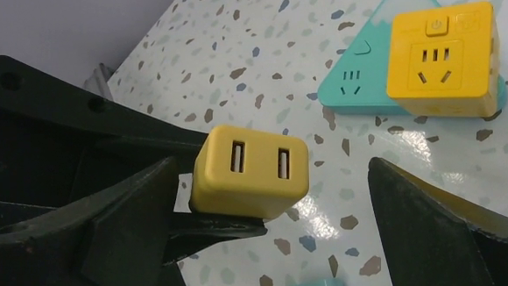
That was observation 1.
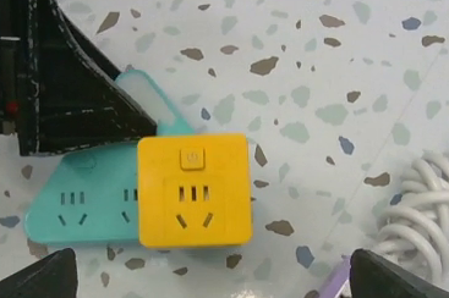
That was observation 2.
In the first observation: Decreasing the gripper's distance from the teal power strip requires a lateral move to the right.
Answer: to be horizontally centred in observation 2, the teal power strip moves right.
